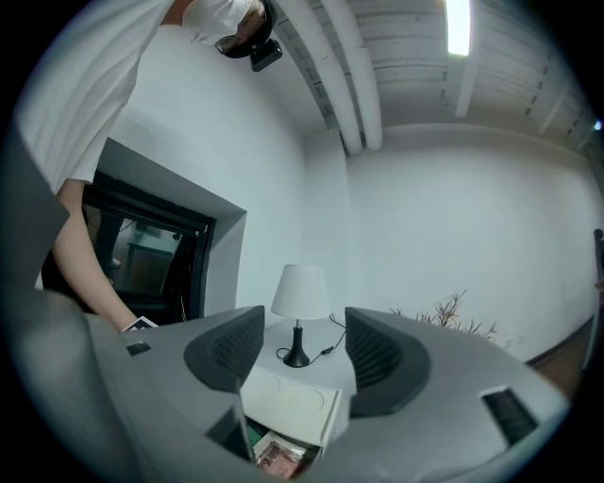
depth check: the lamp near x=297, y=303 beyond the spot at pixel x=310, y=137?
no

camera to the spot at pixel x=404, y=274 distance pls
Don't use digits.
ninety-one centimetres

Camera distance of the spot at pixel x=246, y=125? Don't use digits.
sixty-four centimetres

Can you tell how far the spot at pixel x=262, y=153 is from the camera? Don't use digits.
seventy-seven centimetres

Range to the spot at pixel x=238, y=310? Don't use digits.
eight centimetres

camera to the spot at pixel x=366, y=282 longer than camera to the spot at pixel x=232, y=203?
yes

